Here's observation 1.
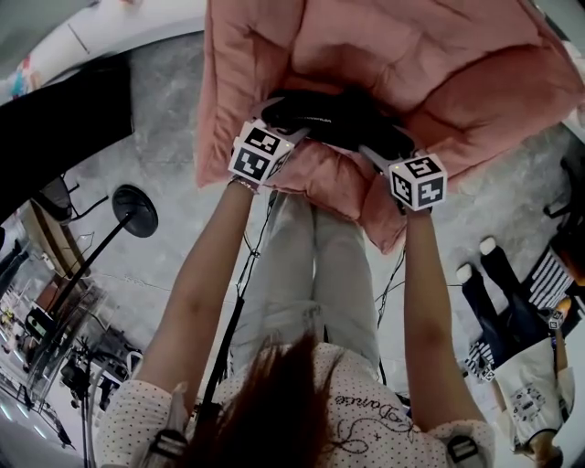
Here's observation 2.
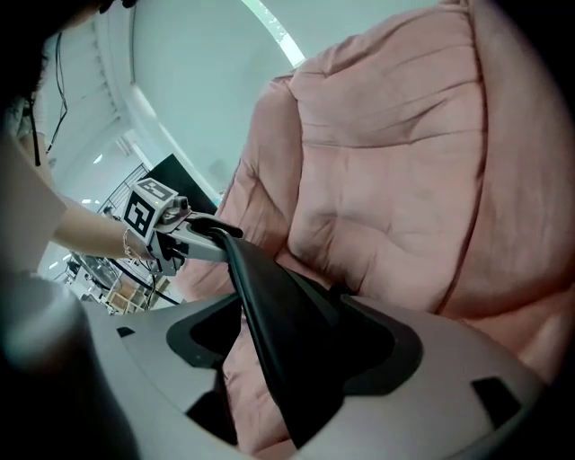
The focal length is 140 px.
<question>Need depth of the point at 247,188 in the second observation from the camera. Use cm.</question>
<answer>34.0</answer>
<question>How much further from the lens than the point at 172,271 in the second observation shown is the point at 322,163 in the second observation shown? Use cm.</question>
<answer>8.4</answer>
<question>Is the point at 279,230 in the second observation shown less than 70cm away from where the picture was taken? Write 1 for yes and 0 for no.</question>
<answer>1</answer>
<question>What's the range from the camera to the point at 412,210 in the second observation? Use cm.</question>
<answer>15.2</answer>
